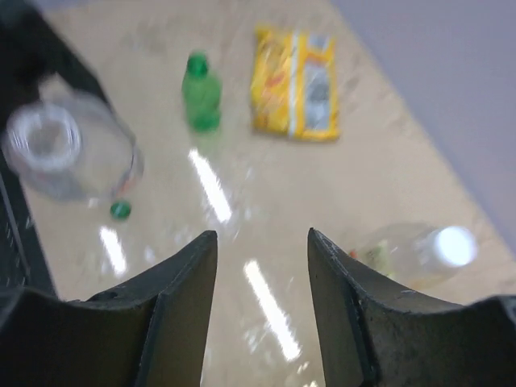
Which is shorter in length in real life, the white cap at pixel (454,243) or the green bottle?
the white cap
For the white cap at pixel (454,243) to end up horizontally centred in the image, which way sideways does it need to move?
left
To get the white cap at pixel (454,243) over to the green bottle, would it have to go right or left in the image?
left
Imagine the robot picked up the white cap at pixel (454,243) and placed it at the green bottle. Would it have moved the object closer to the camera or farther from the camera?
farther
For reaching the white cap at pixel (454,243), does the green bottle go up or down in the picture?
down
